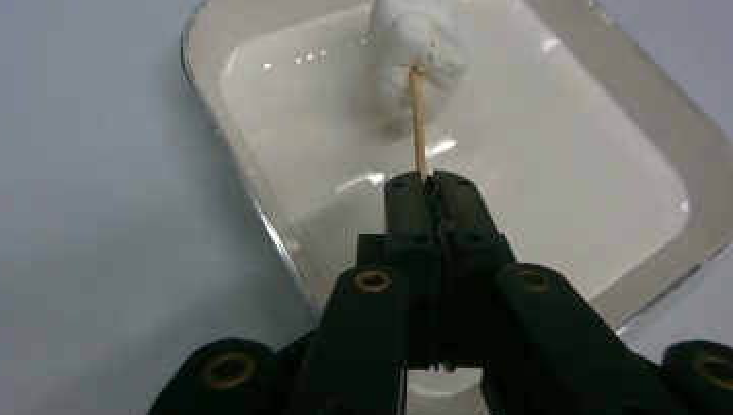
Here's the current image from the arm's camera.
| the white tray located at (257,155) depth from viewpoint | 14.3 centimetres. |
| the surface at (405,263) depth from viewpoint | 7.8 centimetres. |
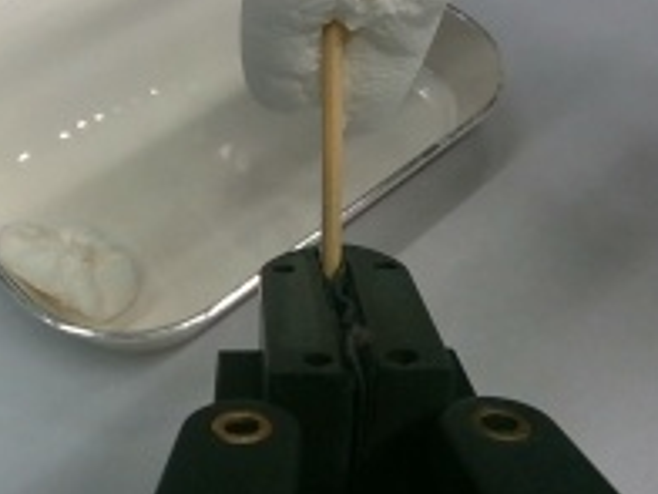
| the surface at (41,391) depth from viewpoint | 15.5 centimetres. |
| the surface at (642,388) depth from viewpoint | 17.7 centimetres. |
